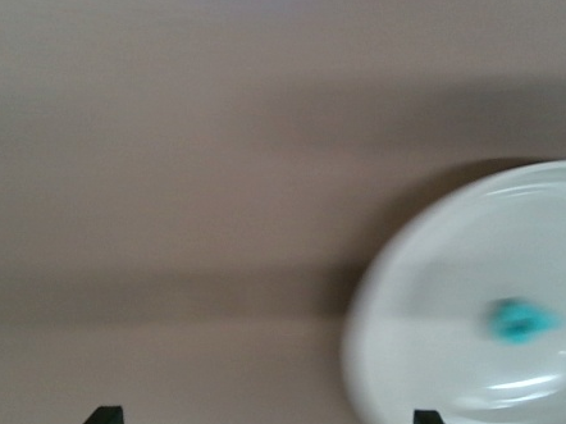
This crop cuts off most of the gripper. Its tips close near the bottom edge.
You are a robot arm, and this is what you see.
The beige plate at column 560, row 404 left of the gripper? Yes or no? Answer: No
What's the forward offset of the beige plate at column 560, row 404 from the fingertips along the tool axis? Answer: 12.9 cm forward.
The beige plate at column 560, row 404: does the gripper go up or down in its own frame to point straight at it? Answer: Down.
